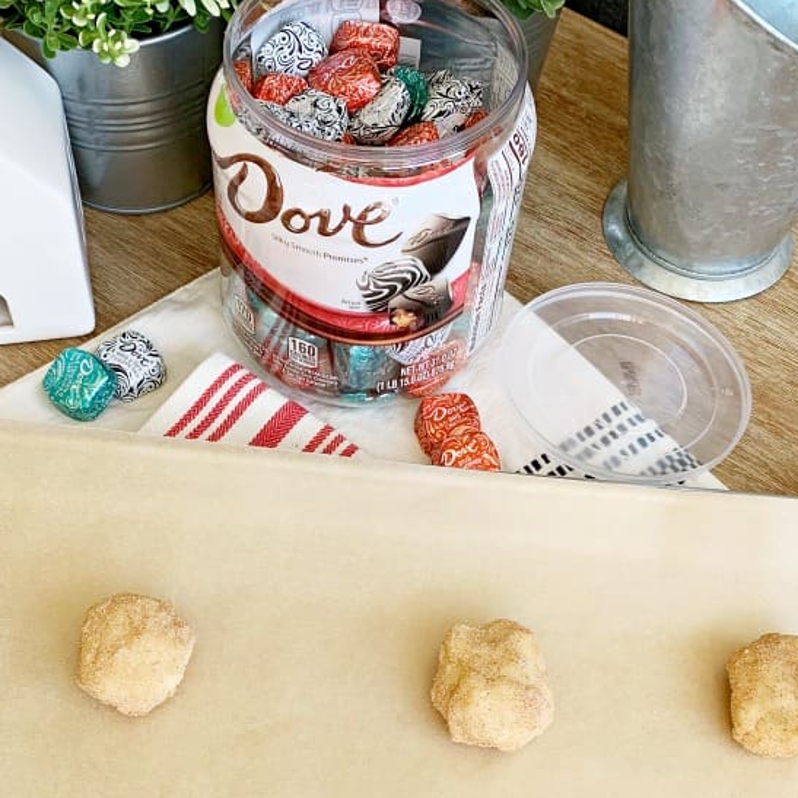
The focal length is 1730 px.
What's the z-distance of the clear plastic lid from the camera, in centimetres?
72.8 centimeters

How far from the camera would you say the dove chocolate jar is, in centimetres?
60.7 centimeters

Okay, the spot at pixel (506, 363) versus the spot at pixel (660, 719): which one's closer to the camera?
the spot at pixel (660, 719)

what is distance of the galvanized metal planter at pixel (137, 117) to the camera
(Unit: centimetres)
71.1 centimeters

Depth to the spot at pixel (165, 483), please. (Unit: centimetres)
63.9 centimeters

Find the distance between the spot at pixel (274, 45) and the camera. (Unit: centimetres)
63.9 centimeters

